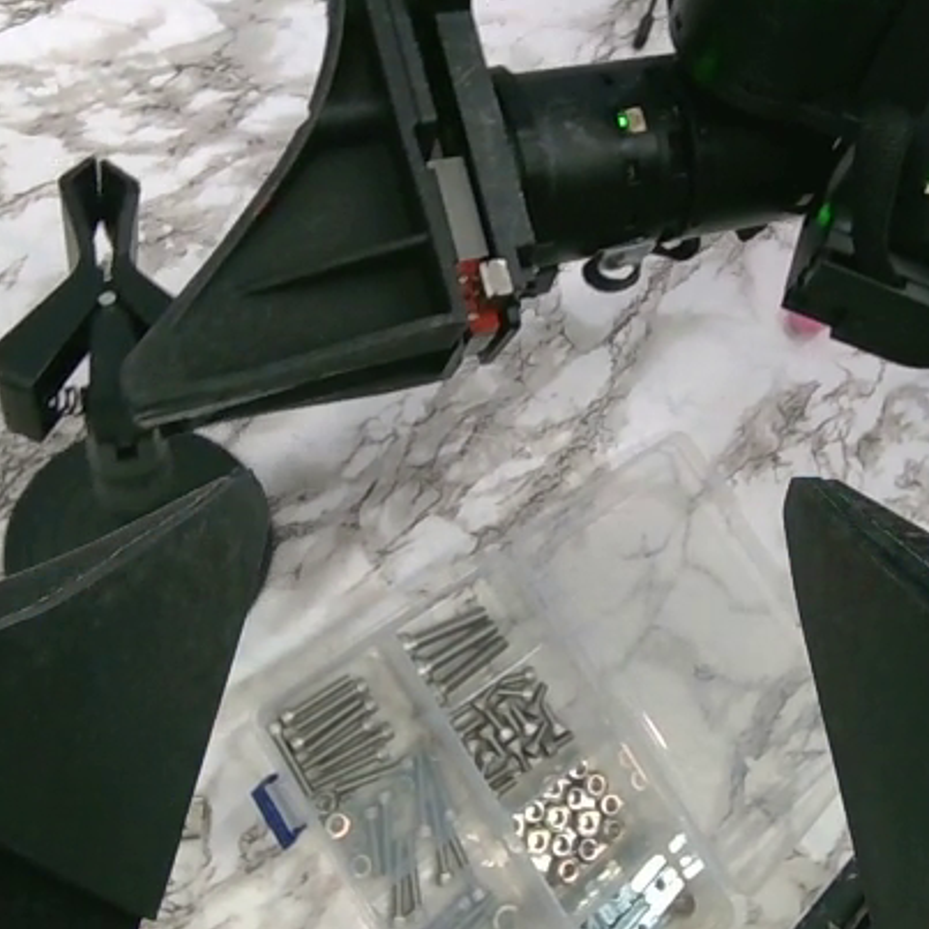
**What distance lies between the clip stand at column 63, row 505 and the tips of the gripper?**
32.1 centimeters

